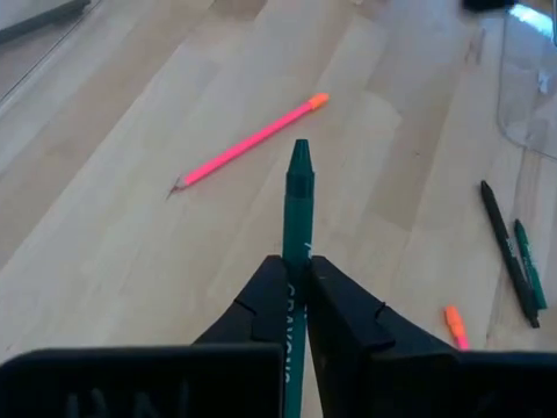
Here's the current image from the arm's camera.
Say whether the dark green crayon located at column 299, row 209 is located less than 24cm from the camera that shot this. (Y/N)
Y
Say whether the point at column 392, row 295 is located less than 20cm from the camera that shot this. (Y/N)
N
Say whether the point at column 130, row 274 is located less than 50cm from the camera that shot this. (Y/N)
Y
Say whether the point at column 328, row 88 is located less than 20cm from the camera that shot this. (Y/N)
N
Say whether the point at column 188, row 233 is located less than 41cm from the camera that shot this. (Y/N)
Y
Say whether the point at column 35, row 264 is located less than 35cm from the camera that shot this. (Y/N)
Y
